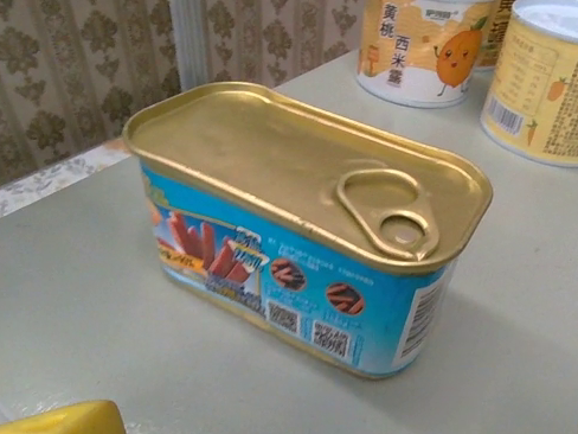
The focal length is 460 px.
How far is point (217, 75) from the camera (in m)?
0.993
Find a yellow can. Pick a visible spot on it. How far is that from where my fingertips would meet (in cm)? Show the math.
Where the fingertips would meet: pixel (353, 420), depth: about 9.3 cm
Yellow can: pixel (426, 33), depth: about 24.9 cm
Forward = object depth - fingertip depth = 24.9 - 9.3 = 15.6 cm
Right of the fingertips: about 4.1 cm
Down from the fingertips: about -14.9 cm
Distance = sqrt(forward^2 + right^2 + down^2) = sqrt(15.6^2 + 4.1^2 + (-14.9)^2) = 22.0 cm
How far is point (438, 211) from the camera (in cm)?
11.6
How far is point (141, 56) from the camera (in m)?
0.900
